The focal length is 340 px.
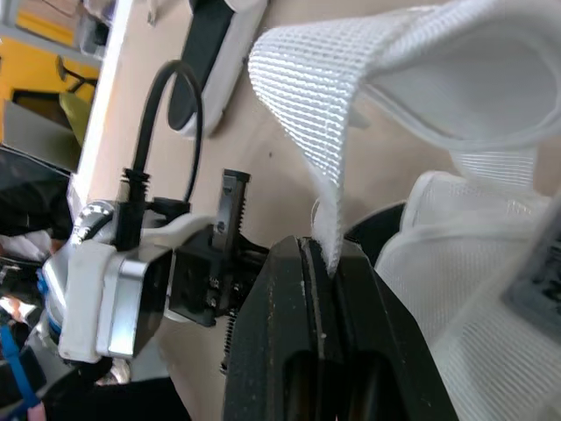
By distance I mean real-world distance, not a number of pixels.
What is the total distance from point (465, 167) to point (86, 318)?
0.15 meters

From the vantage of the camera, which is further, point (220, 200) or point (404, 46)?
point (220, 200)

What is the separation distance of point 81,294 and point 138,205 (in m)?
0.04

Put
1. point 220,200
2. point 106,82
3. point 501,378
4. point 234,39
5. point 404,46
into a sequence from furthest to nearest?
point 106,82, point 234,39, point 220,200, point 501,378, point 404,46

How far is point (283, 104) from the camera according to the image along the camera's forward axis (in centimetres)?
7.5

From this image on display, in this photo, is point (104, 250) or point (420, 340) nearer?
point (420, 340)

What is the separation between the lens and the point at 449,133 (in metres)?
0.10

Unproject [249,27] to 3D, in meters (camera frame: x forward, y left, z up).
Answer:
(0.284, 0.027, 0.155)

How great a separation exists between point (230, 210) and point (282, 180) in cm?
7.7

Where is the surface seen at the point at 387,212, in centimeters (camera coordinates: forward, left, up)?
(16.3, -5.1, 0.0)

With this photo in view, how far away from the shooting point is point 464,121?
0.10 m

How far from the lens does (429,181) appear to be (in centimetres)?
14.3

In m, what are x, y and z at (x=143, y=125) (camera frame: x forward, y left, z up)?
(0.160, 0.065, 0.041)

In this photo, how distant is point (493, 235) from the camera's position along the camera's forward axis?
0.11 metres

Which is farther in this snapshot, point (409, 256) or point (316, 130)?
point (409, 256)

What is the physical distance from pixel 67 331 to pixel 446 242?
153 millimetres

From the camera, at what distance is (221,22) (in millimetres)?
291

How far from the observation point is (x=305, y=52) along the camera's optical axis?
0.07 metres

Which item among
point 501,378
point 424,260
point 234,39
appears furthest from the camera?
point 234,39

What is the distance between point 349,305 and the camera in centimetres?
6.3

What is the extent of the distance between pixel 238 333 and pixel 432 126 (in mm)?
82

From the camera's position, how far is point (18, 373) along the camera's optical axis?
28.6 centimetres

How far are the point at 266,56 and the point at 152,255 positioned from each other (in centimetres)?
10.5
